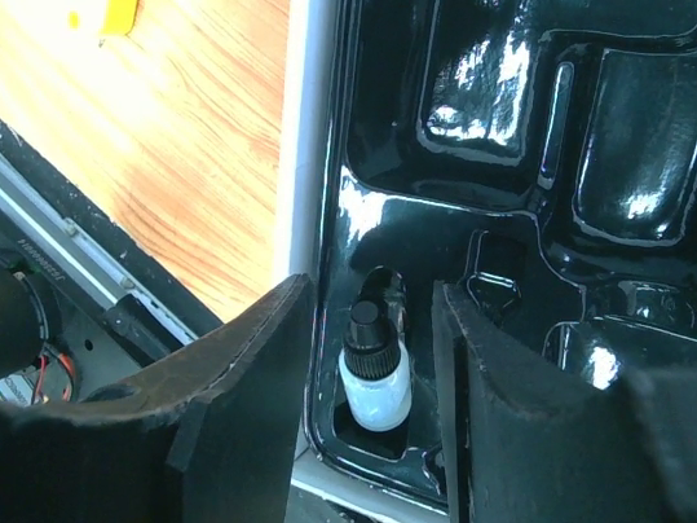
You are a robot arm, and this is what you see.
Would a person facing the camera need to reach to their left to get the black tray near 617,159?
Answer:
yes
Does the left half of the photo contain less or more of the black tray near 617,159 than the right half?
Answer:
less
